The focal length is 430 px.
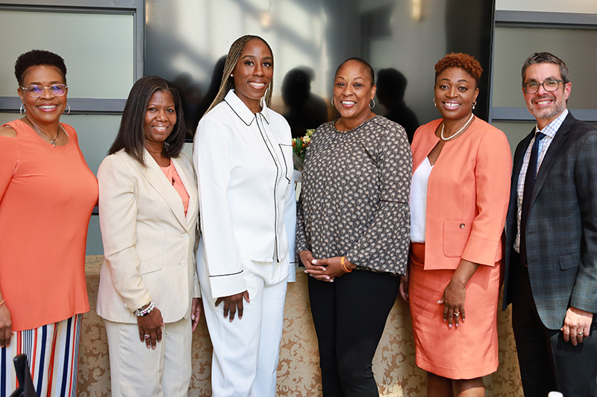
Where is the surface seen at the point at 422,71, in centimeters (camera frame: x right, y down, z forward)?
(84, -86, 288)

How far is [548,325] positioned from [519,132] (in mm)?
2070

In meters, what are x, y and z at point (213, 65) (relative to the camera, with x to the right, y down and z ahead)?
(-0.54, -0.85, 2.73)

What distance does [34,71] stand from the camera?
4.98ft

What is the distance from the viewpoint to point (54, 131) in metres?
1.57

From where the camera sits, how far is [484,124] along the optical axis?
1.75 m

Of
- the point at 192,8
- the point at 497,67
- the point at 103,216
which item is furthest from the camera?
the point at 497,67

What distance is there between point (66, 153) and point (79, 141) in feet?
4.67

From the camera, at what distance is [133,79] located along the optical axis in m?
2.86

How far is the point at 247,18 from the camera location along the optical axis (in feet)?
9.00

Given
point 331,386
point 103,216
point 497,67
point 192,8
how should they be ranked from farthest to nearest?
1. point 497,67
2. point 192,8
3. point 331,386
4. point 103,216

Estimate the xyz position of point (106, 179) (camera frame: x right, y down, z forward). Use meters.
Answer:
(-0.67, -0.06, 1.48)

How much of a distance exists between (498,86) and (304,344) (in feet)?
7.90

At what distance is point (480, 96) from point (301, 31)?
1317mm

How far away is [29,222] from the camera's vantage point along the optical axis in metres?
1.43

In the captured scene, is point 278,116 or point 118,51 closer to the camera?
point 278,116

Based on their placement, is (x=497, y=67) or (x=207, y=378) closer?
(x=207, y=378)

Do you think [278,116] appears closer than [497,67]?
Yes

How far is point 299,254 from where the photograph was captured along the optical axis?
6.10 ft

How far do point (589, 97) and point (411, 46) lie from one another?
1.52 meters

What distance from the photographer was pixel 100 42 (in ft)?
9.25

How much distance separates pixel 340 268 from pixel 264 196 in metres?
0.41

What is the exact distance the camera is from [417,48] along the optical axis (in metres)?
2.87
